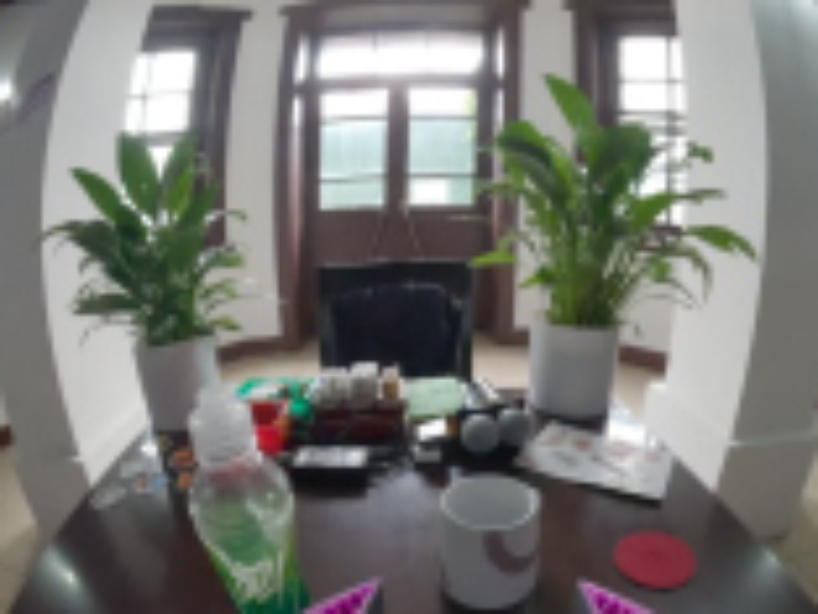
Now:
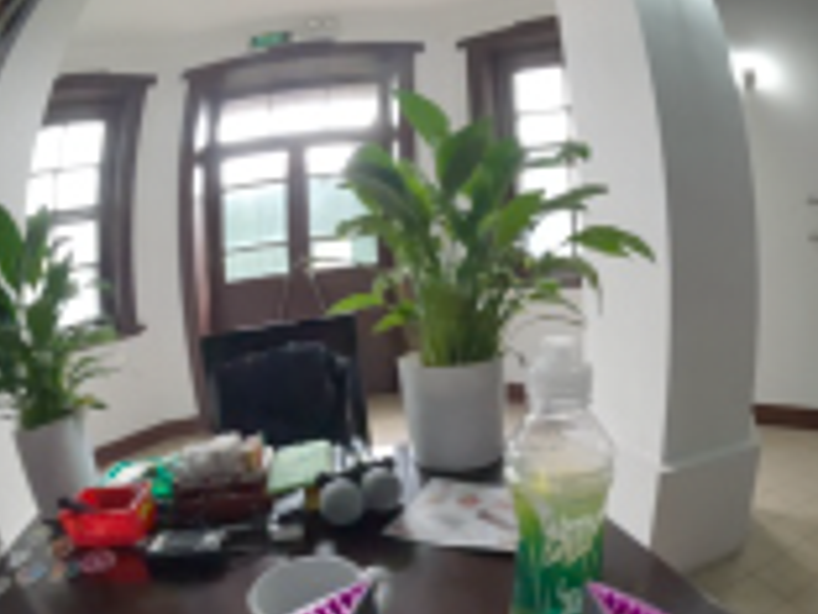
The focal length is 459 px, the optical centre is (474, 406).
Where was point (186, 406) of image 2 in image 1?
[269, 327]
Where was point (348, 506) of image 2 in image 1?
[487, 438]
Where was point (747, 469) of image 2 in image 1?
[804, 458]
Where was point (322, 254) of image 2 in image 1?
[418, 191]
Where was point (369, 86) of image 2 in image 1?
[474, 35]
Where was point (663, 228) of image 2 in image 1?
[762, 227]
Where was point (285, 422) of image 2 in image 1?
[399, 355]
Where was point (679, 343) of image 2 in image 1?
[762, 331]
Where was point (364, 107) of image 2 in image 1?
[468, 54]
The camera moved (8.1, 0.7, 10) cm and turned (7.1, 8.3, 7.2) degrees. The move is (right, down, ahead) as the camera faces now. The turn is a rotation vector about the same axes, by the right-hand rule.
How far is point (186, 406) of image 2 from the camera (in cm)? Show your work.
Match in image 1: (269, 327)
Lens distortion: too large to triangulate
Estimated depth ≈ 317.4 cm
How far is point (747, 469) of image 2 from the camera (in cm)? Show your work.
Match in image 1: (804, 458)
Lens distortion: too large to triangulate
Estimated depth ≈ 131.5 cm
